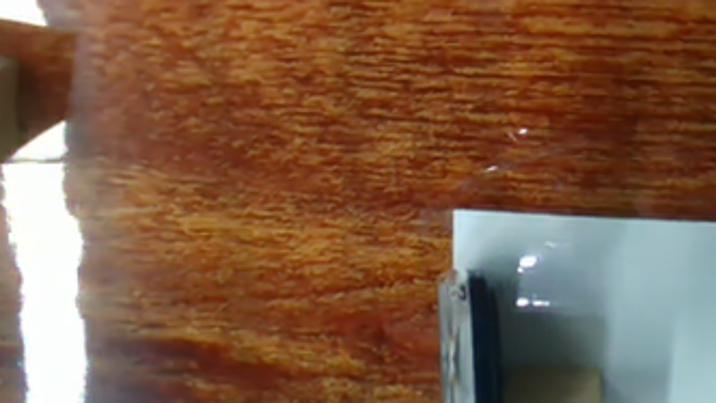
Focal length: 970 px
**please estimate depth for the point at (300, 283)
[a] 0.62 metres [b] 0.31 metres [c] 1.21 metres**
b

**What's the z-distance of the dispenser at (471, 367) from the camera?
[a] 0.45 metres [b] 0.26 metres**
b

**What is the depth value of the point at (570, 235)?
[a] 0.48 metres [b] 0.17 metres [c] 0.81 metres [d] 0.29 metres**
d

**i need the depth for the point at (460, 238)
[a] 0.30 metres [b] 0.54 metres [c] 1.00 metres**
a

**From where this photo was taken, how far away is the point at (367, 158)?
[a] 0.29 metres [b] 0.14 metres [c] 0.10 metres [d] 0.20 metres**
a

**what is distance of the point at (384, 360) to the camera
[a] 0.68 metres [b] 0.32 metres [c] 0.07 metres [d] 0.15 metres**
b

**How far is the dispenser at (471, 367) away from the point at (384, 360)?
[a] 0.03 metres [b] 0.02 metres [c] 0.07 metres [d] 0.01 metres**
c

**Check whether the distance from the camera to the point at (695, 169) is below 0.1 metres.
[a] Yes [b] No**
b

